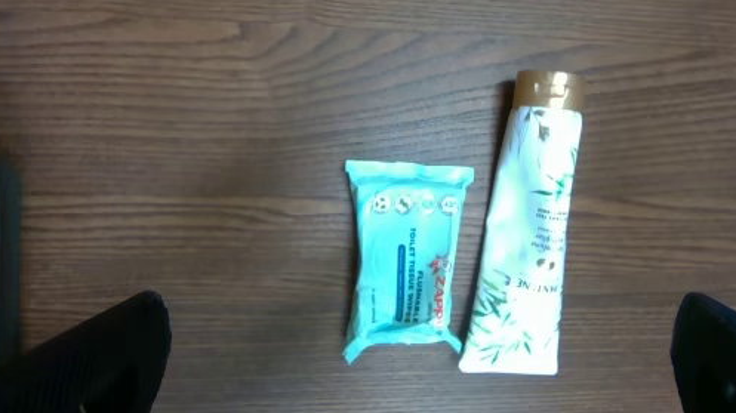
Is the blue packet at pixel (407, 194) less than 10 centimetres from where the fingers end?
[a] No [b] Yes
Answer: a
does the tool need to go right to center on the tube at pixel (517, 305)
[a] Yes [b] No
Answer: a
I want to know how far the tube at pixel (517, 305) is from the camera.
[a] 20.0 centimetres [b] 49.8 centimetres [c] 31.6 centimetres [d] 78.6 centimetres
Answer: c
